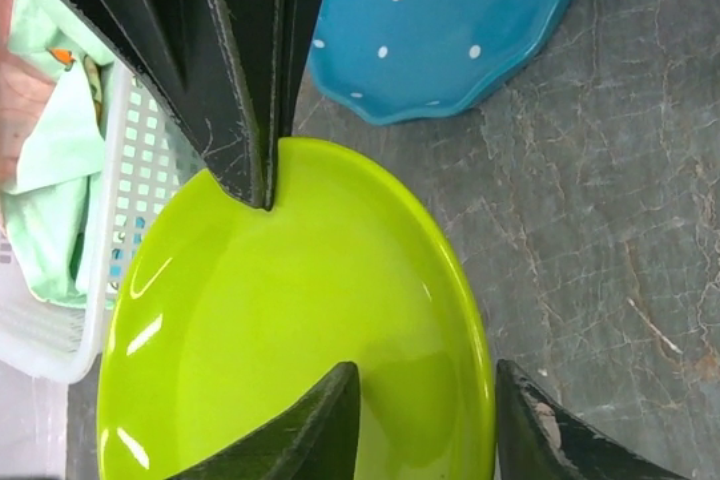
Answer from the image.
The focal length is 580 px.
Of the white dish rack located at (45, 338) and the blue dotted scalloped plate located at (422, 43), the object located farther from the end-effector's fingertips is the white dish rack.
In this photo, the way the lime-green plate located at (265, 295) must go, left or right, to reach the blue dotted scalloped plate located at (422, 43) is right.
toward the blue dotted scalloped plate located at (422, 43), the camera-relative depth direction for the lime-green plate located at (265, 295): farther
Vertical direction in the photo, the lime-green plate located at (265, 295) to the blue dotted scalloped plate located at (422, 43): up.
